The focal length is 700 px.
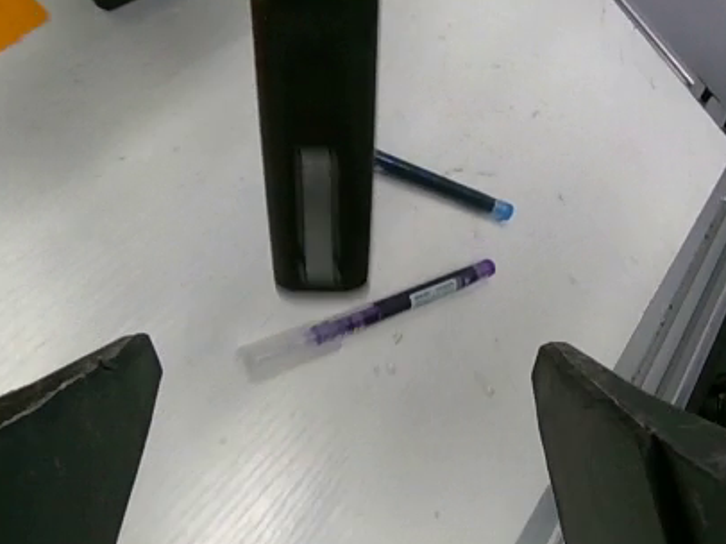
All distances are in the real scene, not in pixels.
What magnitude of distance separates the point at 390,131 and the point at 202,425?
18.3 centimetres

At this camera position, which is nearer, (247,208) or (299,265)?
(299,265)

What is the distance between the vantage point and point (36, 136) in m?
0.287

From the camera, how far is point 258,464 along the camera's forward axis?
285mm

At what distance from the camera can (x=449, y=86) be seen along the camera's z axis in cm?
40.6

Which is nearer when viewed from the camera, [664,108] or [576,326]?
[576,326]

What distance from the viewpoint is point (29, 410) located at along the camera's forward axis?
0.333 feet

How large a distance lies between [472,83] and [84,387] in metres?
0.345

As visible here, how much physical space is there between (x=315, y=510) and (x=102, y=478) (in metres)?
0.178

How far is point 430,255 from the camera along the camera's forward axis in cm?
36.0

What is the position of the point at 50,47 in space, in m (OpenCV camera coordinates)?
(-0.135, -0.097, 0.302)

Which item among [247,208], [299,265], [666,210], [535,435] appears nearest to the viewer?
[299,265]

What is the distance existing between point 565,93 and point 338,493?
29.7 cm

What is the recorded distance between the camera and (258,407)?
0.962ft

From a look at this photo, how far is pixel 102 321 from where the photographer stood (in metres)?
0.276

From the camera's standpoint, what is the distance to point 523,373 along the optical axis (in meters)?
0.363

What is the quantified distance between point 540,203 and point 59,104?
0.260 metres

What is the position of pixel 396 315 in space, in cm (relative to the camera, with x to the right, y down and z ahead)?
(1.6, 2.1, 33.9)

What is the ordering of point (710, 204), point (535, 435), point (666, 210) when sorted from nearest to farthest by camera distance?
point (535, 435), point (666, 210), point (710, 204)

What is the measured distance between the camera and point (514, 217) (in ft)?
1.300

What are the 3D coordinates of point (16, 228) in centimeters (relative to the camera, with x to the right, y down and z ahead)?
(-13.4, -1.7, 27.2)

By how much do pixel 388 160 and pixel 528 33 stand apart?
0.168m

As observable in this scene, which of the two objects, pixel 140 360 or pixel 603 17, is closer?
pixel 140 360
